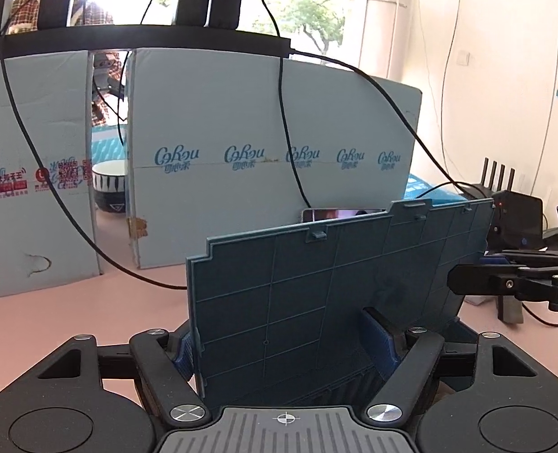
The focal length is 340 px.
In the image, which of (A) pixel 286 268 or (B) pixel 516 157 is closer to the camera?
(A) pixel 286 268

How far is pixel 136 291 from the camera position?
14.93 inches

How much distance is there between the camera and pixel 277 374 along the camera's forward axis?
0.13m

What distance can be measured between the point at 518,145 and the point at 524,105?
23.2cm

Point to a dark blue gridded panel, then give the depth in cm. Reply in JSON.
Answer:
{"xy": [331, 283], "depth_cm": 12.5}

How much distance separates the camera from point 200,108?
0.37 metres

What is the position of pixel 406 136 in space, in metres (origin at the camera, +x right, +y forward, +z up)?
(0.221, 0.543, 0.158)

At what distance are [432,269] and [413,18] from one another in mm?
2206

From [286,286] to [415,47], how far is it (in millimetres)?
2257

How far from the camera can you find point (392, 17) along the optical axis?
1.53 meters

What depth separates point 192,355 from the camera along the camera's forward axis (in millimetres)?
108

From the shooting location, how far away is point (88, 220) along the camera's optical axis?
0.35 metres

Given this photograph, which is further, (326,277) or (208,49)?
(208,49)

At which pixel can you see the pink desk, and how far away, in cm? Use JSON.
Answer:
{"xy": [61, 306], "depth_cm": 32.7}

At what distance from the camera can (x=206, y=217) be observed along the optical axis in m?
0.43

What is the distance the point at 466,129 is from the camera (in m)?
1.67

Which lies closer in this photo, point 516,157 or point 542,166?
point 542,166

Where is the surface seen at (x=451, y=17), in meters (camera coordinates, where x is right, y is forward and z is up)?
(1.053, 1.580, 1.301)

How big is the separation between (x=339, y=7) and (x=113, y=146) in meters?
3.48
